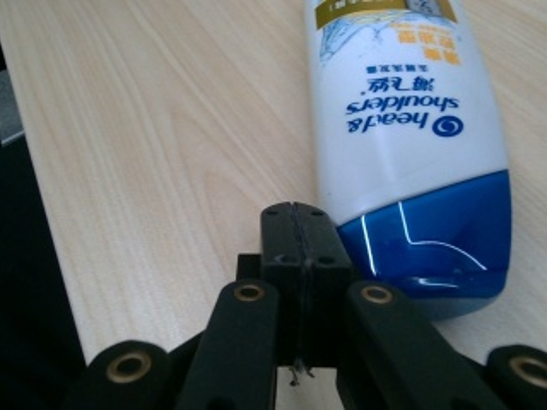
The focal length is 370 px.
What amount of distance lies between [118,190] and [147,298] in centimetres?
5.1

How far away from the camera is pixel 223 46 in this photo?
0.615 feet

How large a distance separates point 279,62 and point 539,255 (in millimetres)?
129

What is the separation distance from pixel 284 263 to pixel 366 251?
0.02m

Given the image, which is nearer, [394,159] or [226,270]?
[394,159]

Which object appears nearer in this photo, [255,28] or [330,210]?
[330,210]

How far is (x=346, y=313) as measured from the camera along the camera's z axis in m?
0.07

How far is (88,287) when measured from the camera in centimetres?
13.6

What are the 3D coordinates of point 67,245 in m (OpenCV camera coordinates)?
(-0.083, 0.016, 0.145)

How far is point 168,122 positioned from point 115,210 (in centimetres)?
4.8

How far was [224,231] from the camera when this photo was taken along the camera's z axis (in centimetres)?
13.9

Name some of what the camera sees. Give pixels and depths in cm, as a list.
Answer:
- bottle (405, 128): 10.8 cm

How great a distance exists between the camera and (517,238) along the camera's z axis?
0.12 meters

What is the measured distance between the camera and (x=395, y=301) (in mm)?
69

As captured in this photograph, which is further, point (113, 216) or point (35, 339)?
point (35, 339)

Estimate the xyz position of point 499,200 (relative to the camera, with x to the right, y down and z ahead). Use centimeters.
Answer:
(6.2, -0.1, 10.4)

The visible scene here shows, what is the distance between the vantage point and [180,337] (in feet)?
0.40

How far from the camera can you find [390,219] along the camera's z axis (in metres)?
0.10
